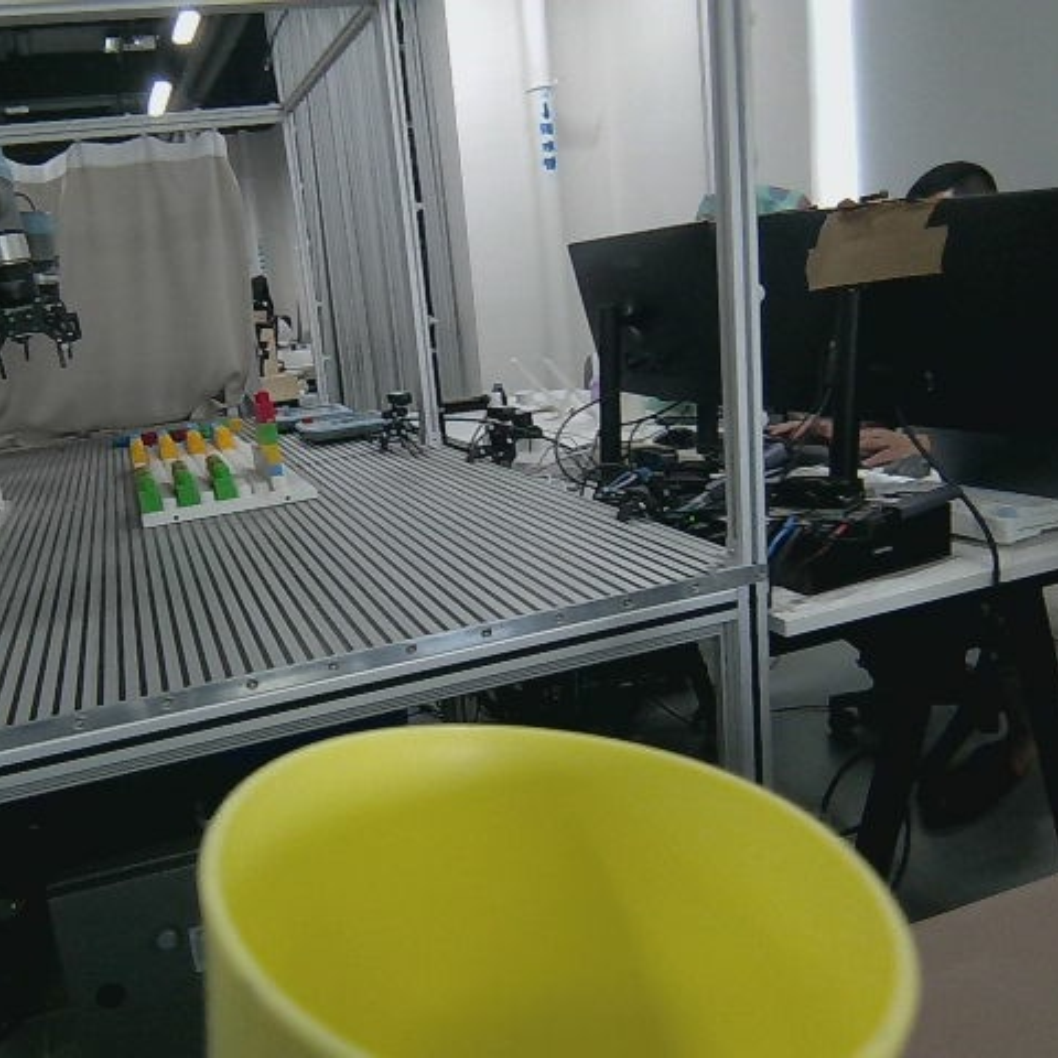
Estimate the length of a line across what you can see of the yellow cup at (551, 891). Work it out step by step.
Real size ≈ 8.1 cm
Edge pixels: (201, 891), (887, 891)
Size in pixels = 887 − 201 = 686 px
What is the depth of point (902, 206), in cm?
134.0
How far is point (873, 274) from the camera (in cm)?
138.0
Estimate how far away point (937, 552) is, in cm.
126.1
